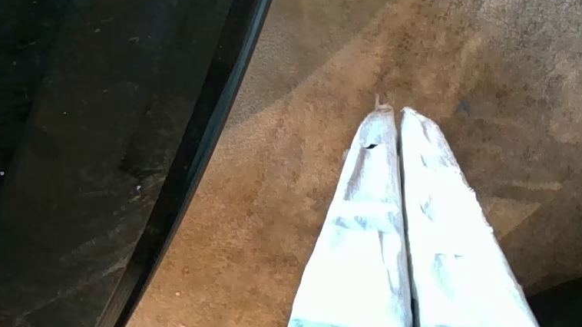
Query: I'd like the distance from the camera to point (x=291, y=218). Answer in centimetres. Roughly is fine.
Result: Close to 59 cm.
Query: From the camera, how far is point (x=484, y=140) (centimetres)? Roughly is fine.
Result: About 54 cm from the camera.
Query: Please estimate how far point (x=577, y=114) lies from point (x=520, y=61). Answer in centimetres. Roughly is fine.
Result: Looks like 9 cm.
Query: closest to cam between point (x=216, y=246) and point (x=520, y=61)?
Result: Point (x=520, y=61) is closer.
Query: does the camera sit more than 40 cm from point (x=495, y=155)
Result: yes
